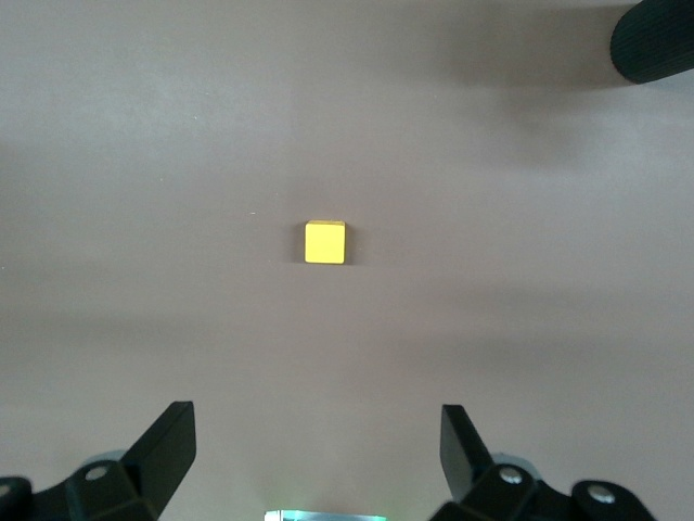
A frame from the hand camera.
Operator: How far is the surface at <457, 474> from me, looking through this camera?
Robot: 0.128 m.
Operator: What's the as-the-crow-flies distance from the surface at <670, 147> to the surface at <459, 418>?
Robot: 0.615 m.
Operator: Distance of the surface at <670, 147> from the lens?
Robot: 0.556 m.
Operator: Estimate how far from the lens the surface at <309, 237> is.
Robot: 0.533 m.
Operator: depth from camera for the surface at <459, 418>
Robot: 0.131 m.
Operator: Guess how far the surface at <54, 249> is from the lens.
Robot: 0.588 m.
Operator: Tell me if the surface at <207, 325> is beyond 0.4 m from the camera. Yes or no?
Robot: Yes.
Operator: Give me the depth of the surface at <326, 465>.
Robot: 0.654 m.
